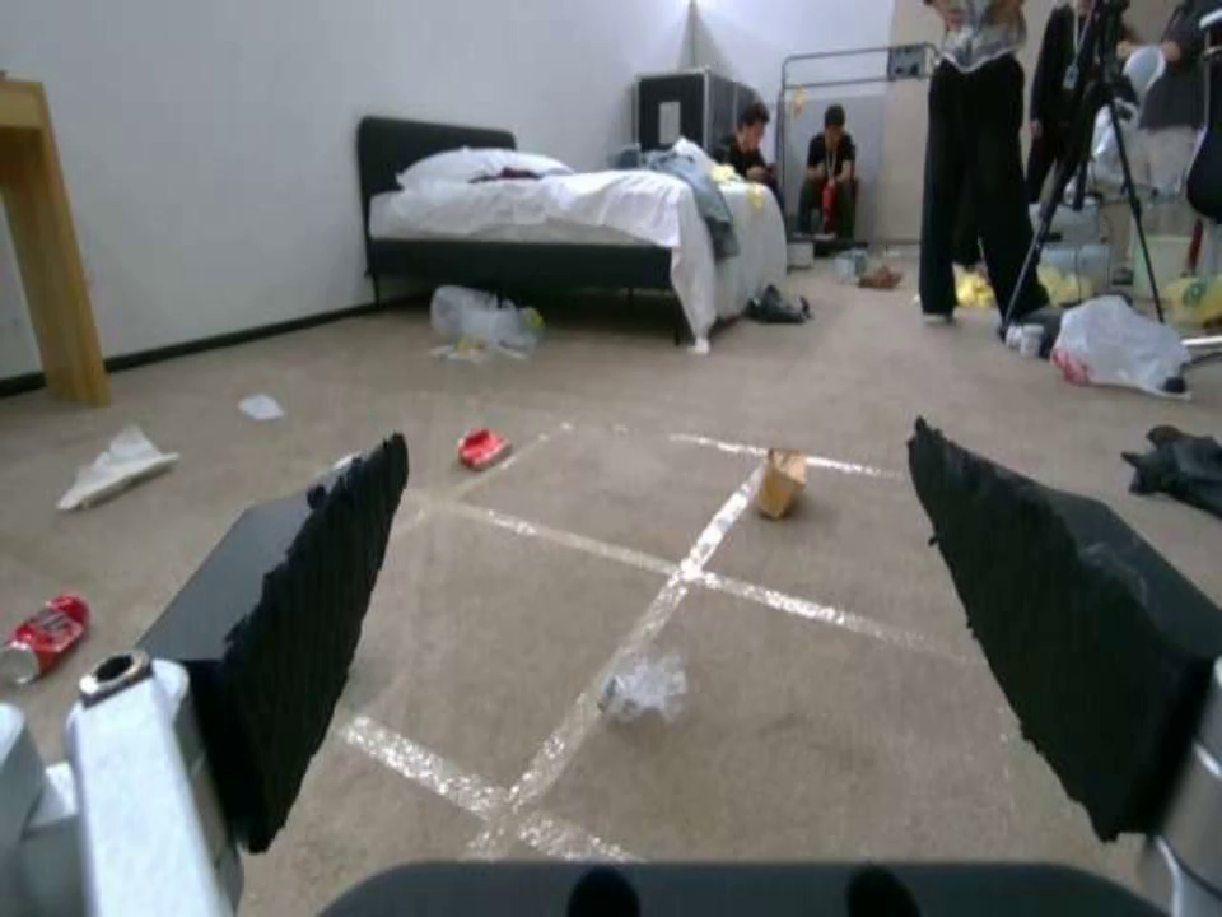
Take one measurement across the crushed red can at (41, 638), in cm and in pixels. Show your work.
Actual size ≈ 8.1 cm
Opposite edges: (25, 622), (62, 659)
Size in pixels = √((62 - 25)² + (659 - 622)²) = 52 px
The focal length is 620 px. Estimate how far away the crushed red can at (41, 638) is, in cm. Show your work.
Depth = focal length × actual size / size in pixels = 620 × 8.1 / 52 = 96.6 cm
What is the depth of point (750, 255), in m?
3.279
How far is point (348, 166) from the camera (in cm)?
340.0
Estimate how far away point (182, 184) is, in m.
2.687
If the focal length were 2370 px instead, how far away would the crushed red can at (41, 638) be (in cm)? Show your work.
Depth = focal length × actual size / size in pixels = 2370 × 8.1 / 52 = 369.2 cm
